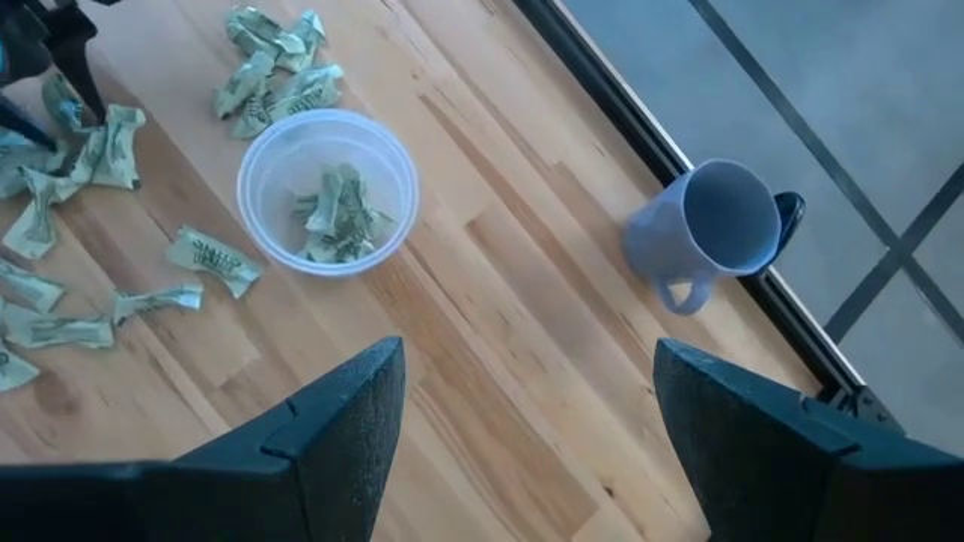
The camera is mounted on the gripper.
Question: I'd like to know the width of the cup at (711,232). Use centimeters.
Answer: 11.4cm

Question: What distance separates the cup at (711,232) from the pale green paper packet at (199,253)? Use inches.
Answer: 15.7in

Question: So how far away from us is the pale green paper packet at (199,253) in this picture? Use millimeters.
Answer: 345mm

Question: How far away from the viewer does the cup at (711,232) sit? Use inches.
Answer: 16.3in

